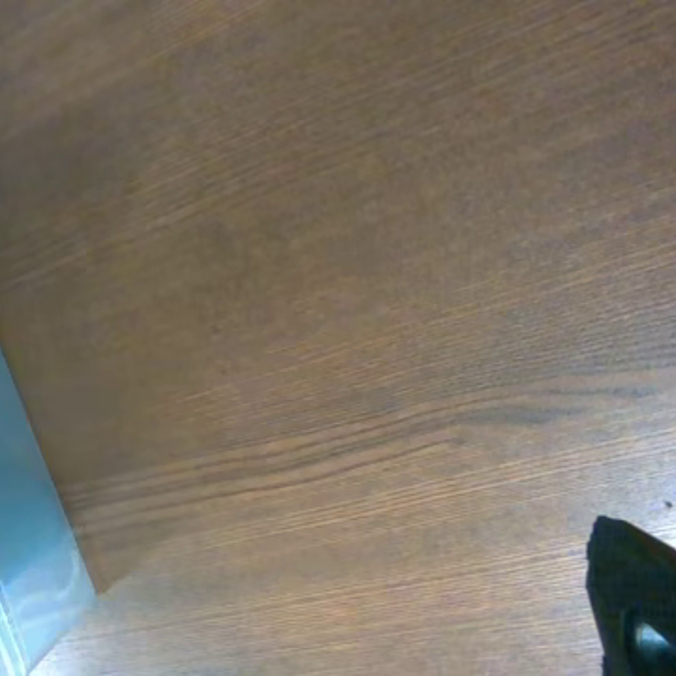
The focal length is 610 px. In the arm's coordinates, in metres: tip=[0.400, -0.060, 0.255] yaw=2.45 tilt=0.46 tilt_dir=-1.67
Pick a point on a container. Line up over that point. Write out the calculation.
Container: at (34, 592)
Spot straight below the gripper: (386, 376)
Gap right in the picture ≈ -0.196 m
Gap up in the picture ≈ -0.129 m
Picture right, in the arm's axes = (cos(yaw), sin(yaw)) = (cos(2.45), sin(2.45)) = (-0.770, 0.638)
Picture up, in the arm's axes = (-sin(yaw), cos(yaw)) = (-0.638, -0.770)
Move = gap right × picture right + gap up × picture up = -0.196 × (-0.770, 0.638) + (-0.129) × (-0.638, -0.770) = (0.233, -0.026) m
New position = tip + move = (0.400, -0.060) + (0.233, -0.026) = (0.633, -0.086) m
Distance to move = √(0.233² + (-0.026)²) = 0.234 m
Already lined up (within 0.02 m)? 0.234 ≥ 0.02, so no
